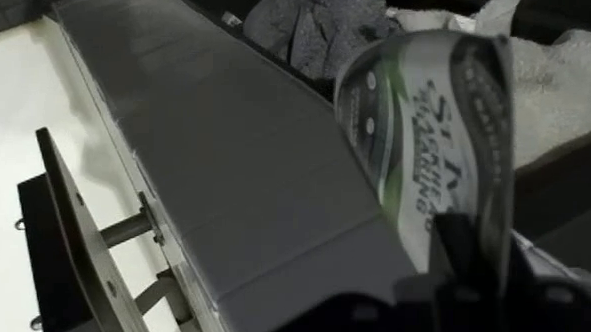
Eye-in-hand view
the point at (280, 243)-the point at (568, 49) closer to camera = The point at (280, 243).
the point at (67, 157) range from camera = 127.4cm.
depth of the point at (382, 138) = 17.4cm.
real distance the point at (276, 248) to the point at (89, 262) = 19.3cm.
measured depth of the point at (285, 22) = 84.3cm.
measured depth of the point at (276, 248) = 39.3cm.
